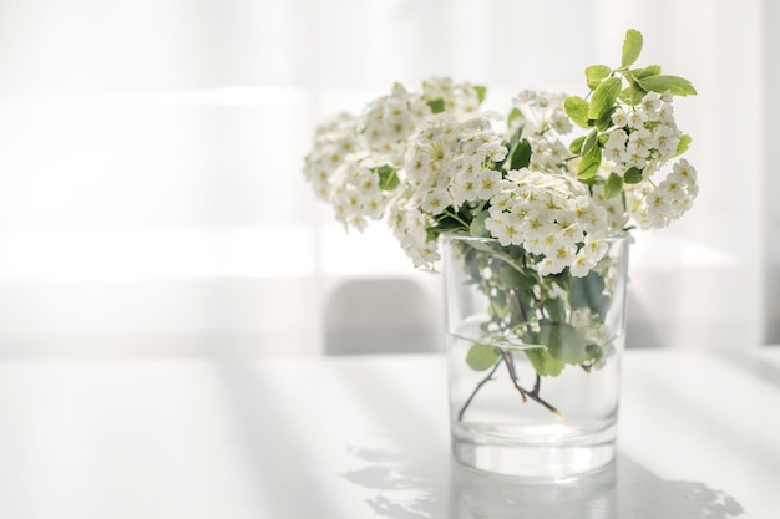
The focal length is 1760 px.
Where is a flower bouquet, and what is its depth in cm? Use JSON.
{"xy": [517, 217], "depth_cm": 72.1}
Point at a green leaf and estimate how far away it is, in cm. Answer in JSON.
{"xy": [667, 85], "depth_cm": 74.1}
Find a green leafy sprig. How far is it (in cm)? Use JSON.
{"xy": [613, 100], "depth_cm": 73.9}
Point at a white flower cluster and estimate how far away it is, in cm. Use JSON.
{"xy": [491, 172], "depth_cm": 73.4}
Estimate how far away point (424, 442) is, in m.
0.867
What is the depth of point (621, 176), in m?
0.750
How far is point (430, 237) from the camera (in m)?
0.773
